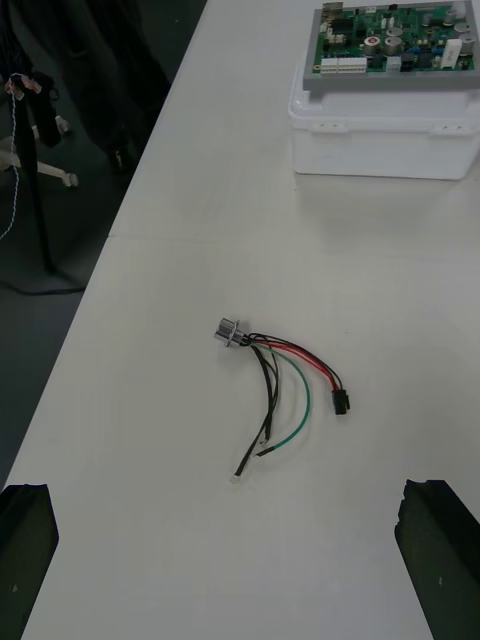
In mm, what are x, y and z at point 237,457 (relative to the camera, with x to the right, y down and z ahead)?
(1, 147, 412)

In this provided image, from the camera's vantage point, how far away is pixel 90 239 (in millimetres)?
1522

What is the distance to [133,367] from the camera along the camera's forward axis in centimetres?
47.8

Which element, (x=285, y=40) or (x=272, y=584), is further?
(x=285, y=40)

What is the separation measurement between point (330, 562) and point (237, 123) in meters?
0.648

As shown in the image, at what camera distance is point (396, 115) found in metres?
0.468

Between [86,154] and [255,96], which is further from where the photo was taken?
[86,154]

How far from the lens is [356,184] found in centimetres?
57.3

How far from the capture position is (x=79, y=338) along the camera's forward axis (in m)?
0.508

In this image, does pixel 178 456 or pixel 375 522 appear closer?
pixel 375 522

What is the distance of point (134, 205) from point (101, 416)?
12.90 inches

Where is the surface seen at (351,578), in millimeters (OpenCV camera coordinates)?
(104, 235, 350)

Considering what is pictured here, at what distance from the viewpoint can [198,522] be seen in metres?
0.387

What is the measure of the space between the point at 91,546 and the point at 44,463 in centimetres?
10.7

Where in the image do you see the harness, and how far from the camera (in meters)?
(270, 385), 0.442 meters

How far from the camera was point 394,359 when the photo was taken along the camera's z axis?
1.451 feet

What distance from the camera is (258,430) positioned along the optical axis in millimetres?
423

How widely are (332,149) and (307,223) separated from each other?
0.104m
